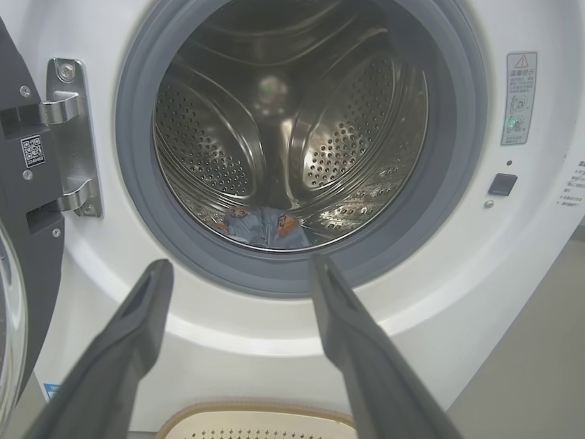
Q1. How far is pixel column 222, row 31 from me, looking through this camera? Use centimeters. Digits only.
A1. 49.3

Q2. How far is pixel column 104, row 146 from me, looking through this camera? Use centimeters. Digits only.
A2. 27.0

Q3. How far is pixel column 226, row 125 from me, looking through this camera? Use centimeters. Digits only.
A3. 58.9

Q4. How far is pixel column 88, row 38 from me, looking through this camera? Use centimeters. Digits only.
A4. 22.7

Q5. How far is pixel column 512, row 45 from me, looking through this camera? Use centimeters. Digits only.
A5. 27.7

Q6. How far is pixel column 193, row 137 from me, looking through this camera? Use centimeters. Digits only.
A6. 58.7

